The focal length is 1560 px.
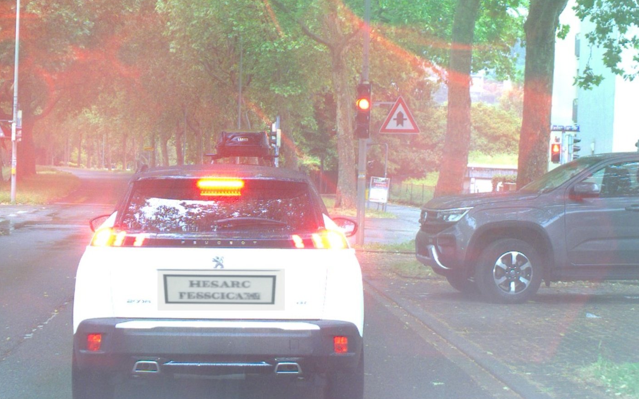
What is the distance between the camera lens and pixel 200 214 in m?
8.94

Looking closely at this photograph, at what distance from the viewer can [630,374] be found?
11.4 metres

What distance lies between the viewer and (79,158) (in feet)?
29.4

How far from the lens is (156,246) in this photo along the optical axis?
9059mm

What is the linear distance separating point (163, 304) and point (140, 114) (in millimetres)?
1103

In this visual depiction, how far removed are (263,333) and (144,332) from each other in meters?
0.69

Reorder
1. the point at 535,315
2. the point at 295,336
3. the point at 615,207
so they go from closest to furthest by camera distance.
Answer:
the point at 295,336, the point at 535,315, the point at 615,207

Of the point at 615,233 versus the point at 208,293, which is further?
the point at 615,233

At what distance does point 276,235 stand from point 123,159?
985 millimetres

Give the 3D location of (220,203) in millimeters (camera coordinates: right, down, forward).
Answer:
(-570, 22, 9005)

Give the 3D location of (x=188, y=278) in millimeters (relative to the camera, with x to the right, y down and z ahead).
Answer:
(-747, 450, 8913)

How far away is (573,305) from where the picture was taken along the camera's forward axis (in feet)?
60.5

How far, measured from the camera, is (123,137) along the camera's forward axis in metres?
8.93

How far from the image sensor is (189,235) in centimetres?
892

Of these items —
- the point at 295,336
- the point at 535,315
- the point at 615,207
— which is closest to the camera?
the point at 295,336

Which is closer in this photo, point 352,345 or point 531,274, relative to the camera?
point 352,345

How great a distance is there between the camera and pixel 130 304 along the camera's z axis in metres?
8.93

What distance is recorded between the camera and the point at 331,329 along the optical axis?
8.99 metres

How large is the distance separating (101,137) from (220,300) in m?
1.16

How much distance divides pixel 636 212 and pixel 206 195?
10.3m

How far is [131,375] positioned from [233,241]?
960 millimetres

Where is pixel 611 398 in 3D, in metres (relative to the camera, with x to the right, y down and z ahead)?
(1.96, 1.33, 10.55)

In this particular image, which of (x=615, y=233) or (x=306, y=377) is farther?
(x=615, y=233)
